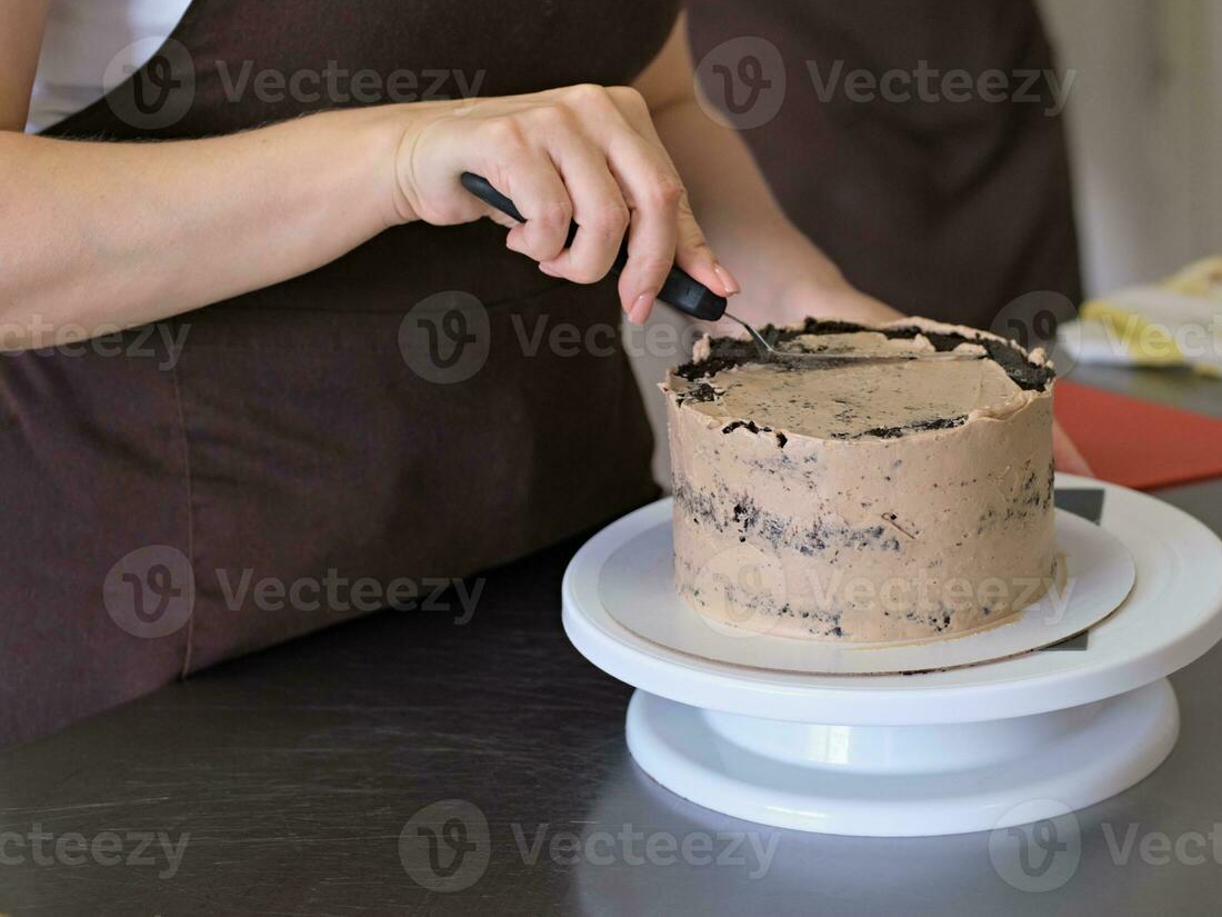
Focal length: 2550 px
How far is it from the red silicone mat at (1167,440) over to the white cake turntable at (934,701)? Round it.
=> 49 centimetres
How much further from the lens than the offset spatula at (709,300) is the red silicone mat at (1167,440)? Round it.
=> 31 centimetres
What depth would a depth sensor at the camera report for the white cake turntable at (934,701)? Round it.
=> 94 centimetres
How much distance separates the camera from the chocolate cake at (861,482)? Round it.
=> 100 centimetres
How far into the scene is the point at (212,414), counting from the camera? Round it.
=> 114 centimetres
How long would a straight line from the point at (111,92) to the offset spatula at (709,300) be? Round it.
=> 28 centimetres
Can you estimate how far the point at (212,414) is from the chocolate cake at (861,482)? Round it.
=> 32 centimetres
